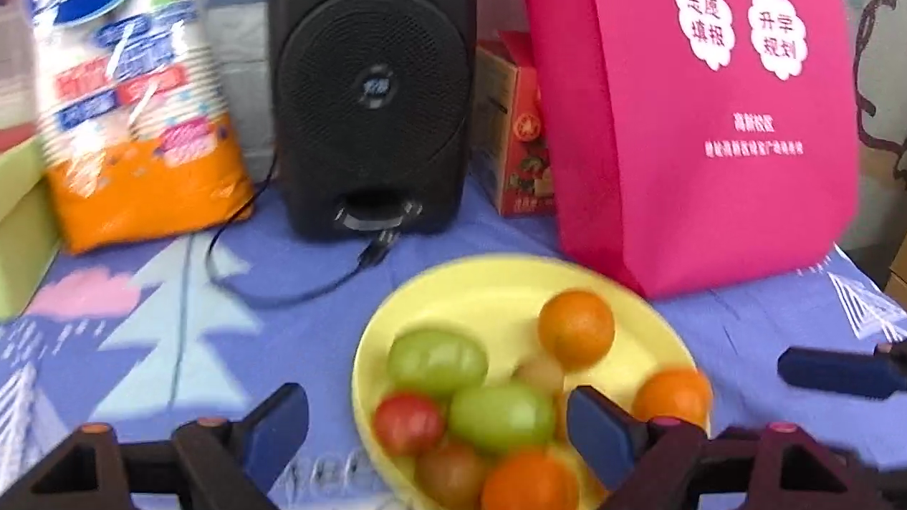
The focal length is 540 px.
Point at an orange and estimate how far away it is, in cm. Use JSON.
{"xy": [577, 323], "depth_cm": 27.2}
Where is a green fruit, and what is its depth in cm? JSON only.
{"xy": [434, 362], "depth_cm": 24.4}
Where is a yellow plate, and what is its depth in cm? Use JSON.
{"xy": [486, 297], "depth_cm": 32.4}
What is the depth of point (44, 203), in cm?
30.9
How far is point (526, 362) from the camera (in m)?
0.26
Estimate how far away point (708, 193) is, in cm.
32.3
